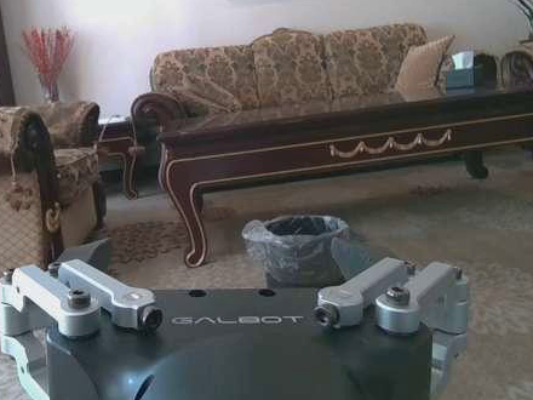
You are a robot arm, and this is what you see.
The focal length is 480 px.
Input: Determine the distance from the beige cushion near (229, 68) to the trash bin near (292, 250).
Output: The 3D distance between the beige cushion near (229, 68) and the trash bin near (292, 250) comes to 248.2 cm.
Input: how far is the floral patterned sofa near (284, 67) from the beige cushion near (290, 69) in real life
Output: The estimated distance from the floral patterned sofa near (284, 67) to the beige cushion near (290, 69) is 4.8 cm.
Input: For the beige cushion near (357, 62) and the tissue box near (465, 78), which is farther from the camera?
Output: Of the beige cushion near (357, 62) and the tissue box near (465, 78), the one with the larger depth is the beige cushion.
